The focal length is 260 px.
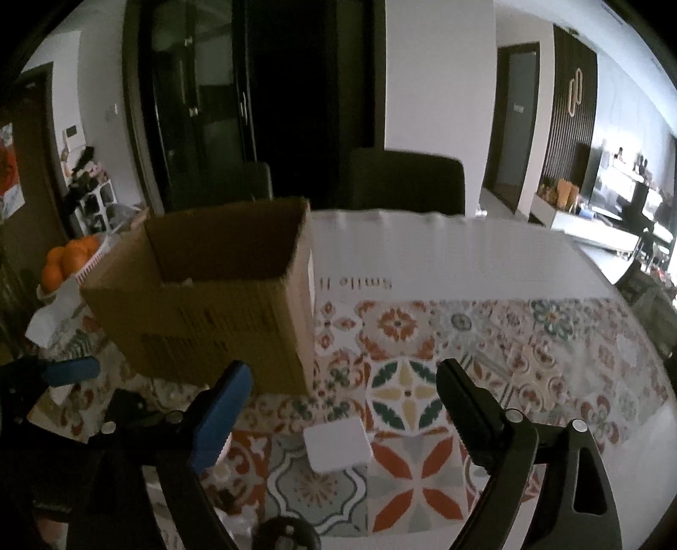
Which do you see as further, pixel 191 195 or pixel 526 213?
pixel 526 213

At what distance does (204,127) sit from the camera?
1.162 metres

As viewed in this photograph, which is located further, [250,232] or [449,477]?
[250,232]

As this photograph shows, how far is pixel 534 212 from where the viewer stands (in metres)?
1.962

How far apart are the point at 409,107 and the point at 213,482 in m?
1.454

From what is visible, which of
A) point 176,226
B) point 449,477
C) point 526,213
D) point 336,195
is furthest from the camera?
point 526,213

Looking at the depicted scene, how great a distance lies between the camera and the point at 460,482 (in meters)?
0.175

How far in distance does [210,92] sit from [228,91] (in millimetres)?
120

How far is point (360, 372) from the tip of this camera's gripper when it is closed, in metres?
0.156

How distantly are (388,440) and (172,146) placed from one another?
1.837 metres

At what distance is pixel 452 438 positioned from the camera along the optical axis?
0.692 ft

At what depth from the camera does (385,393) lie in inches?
10.06

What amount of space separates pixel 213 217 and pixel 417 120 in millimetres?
1237

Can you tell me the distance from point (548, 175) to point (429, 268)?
8.441 ft

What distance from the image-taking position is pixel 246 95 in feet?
3.446

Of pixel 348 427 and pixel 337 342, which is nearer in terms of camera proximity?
pixel 348 427

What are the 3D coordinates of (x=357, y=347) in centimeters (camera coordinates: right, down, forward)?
(1.8, 6.6, 30.1)

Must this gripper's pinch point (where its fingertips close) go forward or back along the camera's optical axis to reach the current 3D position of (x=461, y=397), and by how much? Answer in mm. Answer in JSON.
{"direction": "back", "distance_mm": 45}

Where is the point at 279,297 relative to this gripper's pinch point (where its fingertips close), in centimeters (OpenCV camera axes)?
(-3.9, -3.3, 2.9)

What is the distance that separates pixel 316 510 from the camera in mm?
165

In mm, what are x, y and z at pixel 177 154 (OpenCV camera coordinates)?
(-1047, -872, 1253)

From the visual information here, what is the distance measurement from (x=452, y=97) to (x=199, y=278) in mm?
1381

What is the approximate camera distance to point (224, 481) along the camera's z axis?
0.585 feet

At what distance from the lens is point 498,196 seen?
274.9 centimetres

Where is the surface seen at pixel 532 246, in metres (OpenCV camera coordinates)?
(0.440, -0.105, 0.480)

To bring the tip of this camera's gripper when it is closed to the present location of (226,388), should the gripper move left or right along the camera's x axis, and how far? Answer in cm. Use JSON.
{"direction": "left", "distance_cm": 4.5}

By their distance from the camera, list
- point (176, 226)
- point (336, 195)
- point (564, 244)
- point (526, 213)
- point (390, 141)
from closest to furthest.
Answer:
1. point (176, 226)
2. point (564, 244)
3. point (390, 141)
4. point (336, 195)
5. point (526, 213)
